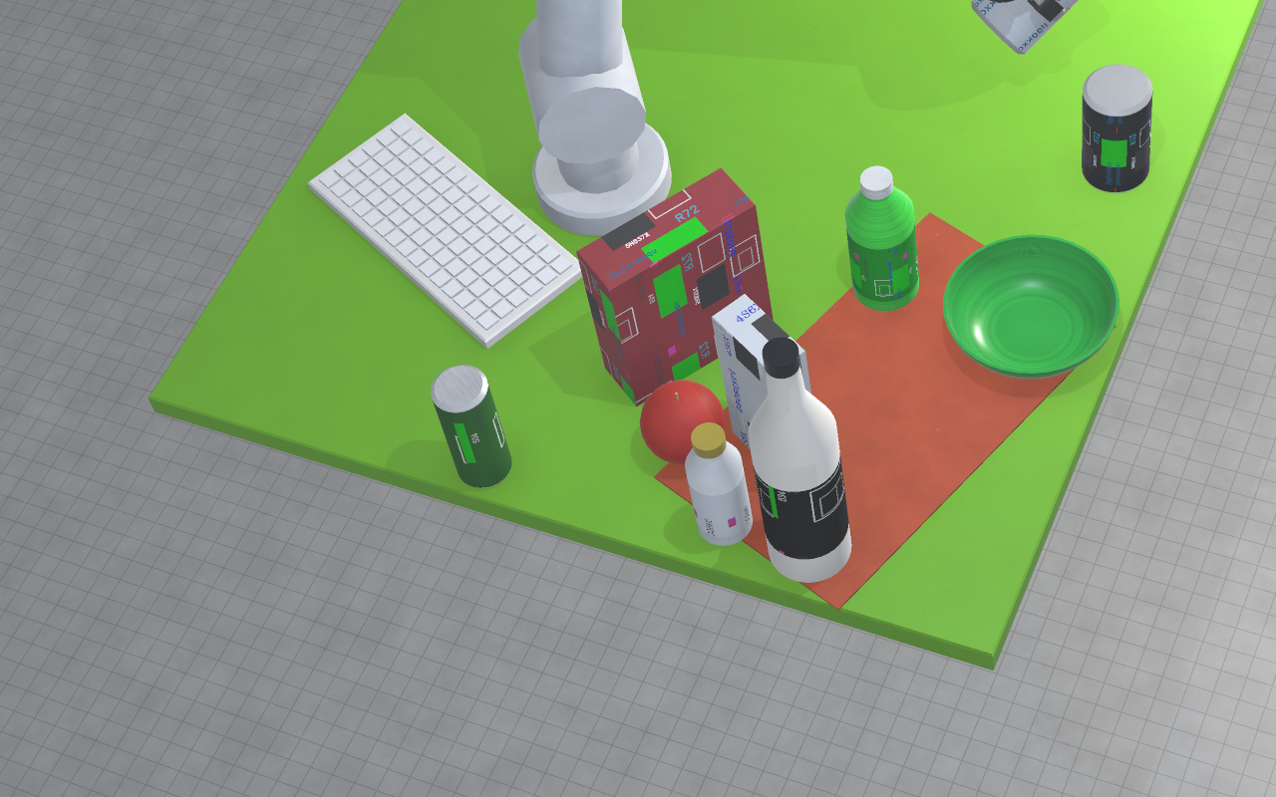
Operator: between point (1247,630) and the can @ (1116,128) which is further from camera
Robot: point (1247,630)
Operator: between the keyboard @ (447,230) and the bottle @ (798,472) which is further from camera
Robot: keyboard
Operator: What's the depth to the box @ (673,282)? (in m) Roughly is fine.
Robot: 2.3
